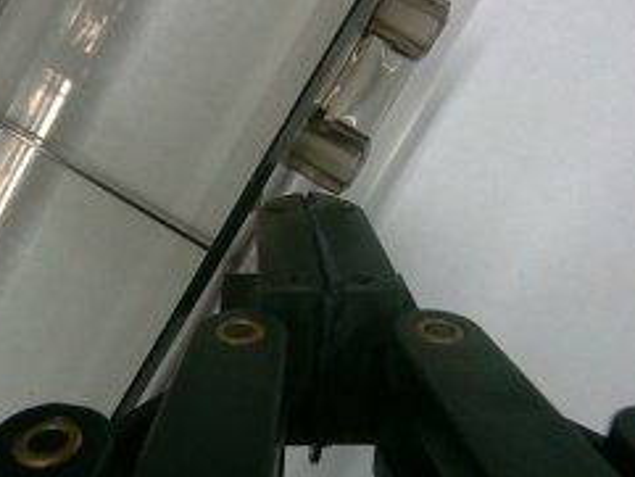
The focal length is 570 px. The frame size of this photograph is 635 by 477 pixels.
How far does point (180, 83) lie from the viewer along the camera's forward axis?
115 millimetres

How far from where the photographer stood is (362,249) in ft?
0.298

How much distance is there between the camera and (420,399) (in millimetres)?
66

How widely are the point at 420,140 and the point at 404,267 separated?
0.025m

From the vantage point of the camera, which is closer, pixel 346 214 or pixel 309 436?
pixel 309 436

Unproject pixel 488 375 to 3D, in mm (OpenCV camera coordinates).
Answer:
(19, 16, 67)

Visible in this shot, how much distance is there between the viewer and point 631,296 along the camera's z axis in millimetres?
114

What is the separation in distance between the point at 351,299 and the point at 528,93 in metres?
0.062

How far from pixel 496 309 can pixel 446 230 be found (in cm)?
1.8

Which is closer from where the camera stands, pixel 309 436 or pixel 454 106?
pixel 309 436

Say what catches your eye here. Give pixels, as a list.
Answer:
- small clear handle (372, 98)

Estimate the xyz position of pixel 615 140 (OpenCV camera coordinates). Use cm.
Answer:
(5.6, -1.8, 11.5)

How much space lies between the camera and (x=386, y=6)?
3.79 inches

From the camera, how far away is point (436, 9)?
96 mm

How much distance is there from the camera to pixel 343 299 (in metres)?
0.079

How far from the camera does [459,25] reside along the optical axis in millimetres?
116
